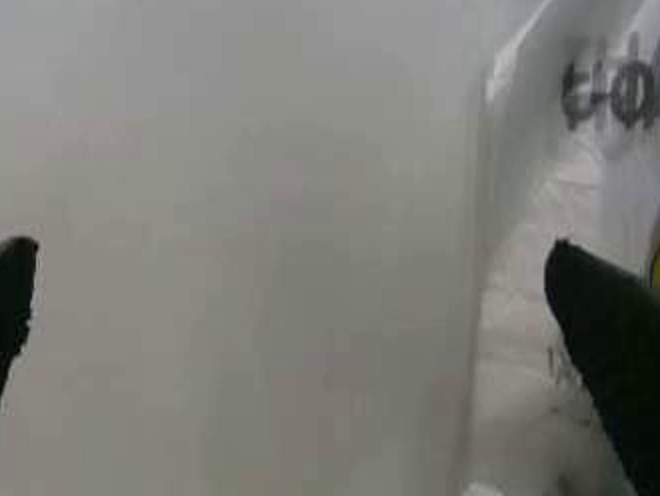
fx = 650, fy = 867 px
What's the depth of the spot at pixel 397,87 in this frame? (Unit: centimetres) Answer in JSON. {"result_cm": 48.3}
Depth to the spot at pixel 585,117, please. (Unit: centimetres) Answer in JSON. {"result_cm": 46.3}
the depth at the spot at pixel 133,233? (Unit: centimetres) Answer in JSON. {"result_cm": 49.8}
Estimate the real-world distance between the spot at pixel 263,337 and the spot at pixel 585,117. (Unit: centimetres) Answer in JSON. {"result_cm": 25.9}
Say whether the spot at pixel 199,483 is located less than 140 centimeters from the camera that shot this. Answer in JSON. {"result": true}
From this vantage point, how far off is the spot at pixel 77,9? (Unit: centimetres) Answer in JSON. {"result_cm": 45.6}
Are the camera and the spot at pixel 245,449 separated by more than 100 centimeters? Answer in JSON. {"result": false}
